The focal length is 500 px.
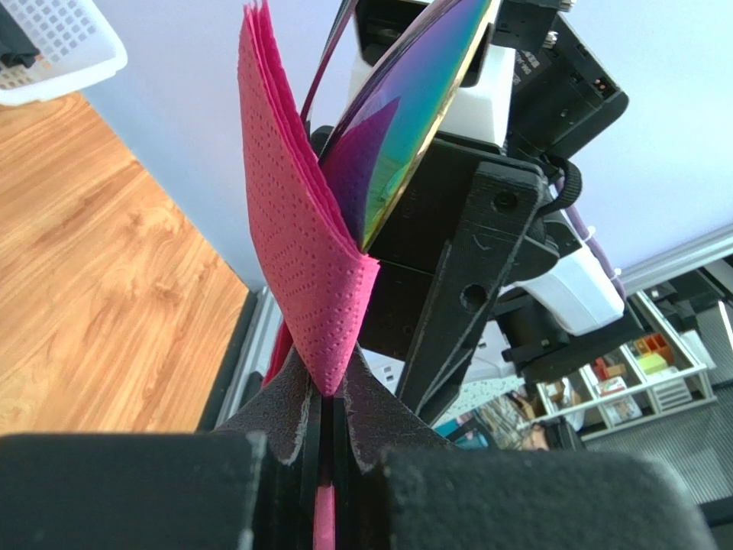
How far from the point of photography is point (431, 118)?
0.306 ft

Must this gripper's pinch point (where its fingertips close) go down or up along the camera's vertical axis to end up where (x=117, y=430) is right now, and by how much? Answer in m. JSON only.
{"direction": "down", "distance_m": 0.131}

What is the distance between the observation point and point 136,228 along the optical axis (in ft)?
2.015

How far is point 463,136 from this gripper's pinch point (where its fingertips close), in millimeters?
86

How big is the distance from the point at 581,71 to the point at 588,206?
2.039 feet

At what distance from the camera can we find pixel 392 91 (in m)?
0.097

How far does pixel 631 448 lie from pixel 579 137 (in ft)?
15.402

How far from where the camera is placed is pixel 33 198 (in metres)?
0.487

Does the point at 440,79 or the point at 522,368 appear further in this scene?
the point at 522,368

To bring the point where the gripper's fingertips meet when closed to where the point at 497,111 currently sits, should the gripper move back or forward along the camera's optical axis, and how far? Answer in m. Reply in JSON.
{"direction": "forward", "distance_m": 0.025}

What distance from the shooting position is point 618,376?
4.241 m

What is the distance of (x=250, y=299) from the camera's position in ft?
2.642

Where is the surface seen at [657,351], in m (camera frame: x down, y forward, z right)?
(0.638, 4.258, 2.399)

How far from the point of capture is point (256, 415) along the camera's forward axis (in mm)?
83

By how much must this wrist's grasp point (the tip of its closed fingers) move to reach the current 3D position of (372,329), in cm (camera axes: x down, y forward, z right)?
(0.3, 6.9, 1.4)

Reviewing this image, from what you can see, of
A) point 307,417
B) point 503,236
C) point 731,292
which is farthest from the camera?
point 731,292

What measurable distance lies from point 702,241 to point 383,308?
0.790 metres

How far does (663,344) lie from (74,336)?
15.447 feet

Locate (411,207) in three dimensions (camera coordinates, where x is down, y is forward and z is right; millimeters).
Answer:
(-25, 184, 16)

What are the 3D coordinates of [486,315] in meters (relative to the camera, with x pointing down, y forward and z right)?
(0.014, 0.173, 0.041)

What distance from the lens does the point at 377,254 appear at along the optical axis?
19.8cm

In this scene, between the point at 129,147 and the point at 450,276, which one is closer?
the point at 450,276

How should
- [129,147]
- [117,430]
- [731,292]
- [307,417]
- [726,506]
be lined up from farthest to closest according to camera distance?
1. [731,292]
2. [726,506]
3. [129,147]
4. [117,430]
5. [307,417]

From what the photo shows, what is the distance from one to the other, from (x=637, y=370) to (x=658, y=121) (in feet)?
13.208

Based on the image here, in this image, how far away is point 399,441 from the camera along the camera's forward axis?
75 mm

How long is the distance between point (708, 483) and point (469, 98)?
15.622ft

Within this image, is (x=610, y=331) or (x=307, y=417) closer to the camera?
(x=307, y=417)
